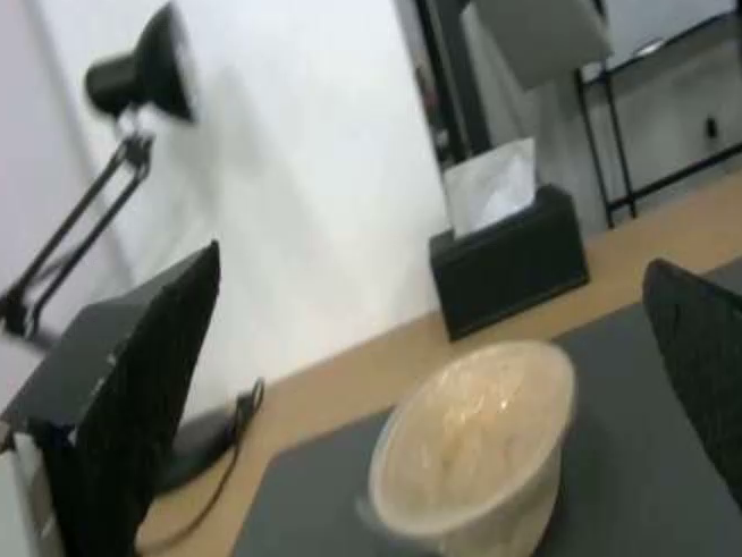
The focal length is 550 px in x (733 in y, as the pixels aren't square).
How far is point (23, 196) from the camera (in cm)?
88.1
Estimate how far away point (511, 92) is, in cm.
270.7
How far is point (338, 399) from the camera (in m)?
0.739
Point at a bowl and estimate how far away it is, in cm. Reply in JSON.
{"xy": [473, 452], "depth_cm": 44.9}
